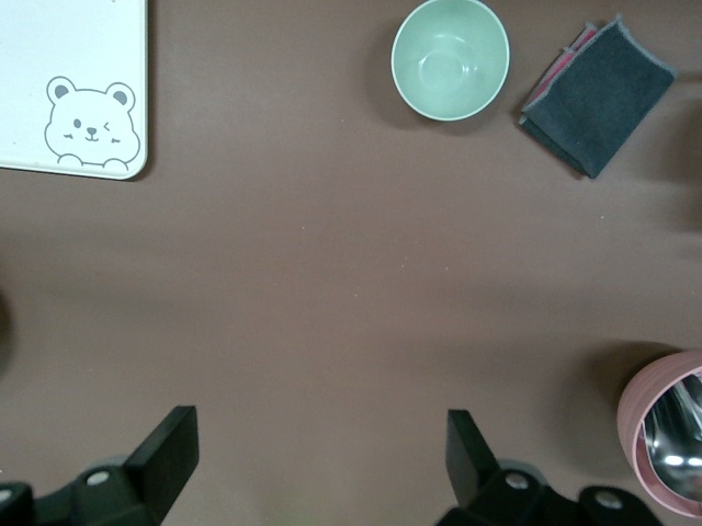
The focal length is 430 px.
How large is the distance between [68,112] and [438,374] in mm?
556

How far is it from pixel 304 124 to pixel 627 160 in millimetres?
380

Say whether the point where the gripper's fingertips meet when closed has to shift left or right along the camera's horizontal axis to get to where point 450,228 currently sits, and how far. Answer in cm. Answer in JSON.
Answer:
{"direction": "right", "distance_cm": 12.7}

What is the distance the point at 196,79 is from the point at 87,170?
17.6cm

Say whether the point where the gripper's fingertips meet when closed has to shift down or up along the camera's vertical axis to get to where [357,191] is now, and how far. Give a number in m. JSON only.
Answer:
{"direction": "up", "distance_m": 0.148}

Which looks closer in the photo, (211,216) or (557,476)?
(211,216)

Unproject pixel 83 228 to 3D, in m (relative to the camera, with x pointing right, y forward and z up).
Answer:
(-0.339, 0.529, 0.046)

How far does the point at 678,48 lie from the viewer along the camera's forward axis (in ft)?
1.526

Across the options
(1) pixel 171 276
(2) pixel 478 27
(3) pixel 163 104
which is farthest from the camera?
(1) pixel 171 276

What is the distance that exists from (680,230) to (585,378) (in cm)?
21.4

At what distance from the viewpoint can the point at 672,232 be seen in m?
0.506

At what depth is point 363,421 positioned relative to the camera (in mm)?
568

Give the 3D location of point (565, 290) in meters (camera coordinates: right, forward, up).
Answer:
(0.263, 0.524, -0.033)

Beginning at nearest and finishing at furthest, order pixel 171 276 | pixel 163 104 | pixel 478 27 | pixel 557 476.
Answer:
pixel 478 27
pixel 163 104
pixel 171 276
pixel 557 476

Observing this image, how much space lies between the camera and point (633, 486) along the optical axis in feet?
1.878

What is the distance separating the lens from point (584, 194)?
0.500 m

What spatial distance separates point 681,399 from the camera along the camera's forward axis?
1.656 ft

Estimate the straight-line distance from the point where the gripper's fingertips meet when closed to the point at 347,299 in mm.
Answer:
372

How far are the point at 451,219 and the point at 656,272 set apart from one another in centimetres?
26.2

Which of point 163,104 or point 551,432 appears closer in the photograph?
point 163,104

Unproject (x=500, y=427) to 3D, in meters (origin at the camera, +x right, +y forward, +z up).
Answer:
(0.196, 0.564, -0.218)

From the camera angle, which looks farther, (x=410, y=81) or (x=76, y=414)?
(x=76, y=414)

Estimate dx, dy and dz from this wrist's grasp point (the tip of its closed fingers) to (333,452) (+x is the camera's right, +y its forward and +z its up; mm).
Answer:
(-16, 415, -197)

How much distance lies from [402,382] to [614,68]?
1.458 ft

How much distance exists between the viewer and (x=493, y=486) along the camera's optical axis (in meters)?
0.105

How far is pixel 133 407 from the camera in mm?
577

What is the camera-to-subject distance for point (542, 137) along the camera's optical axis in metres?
0.483
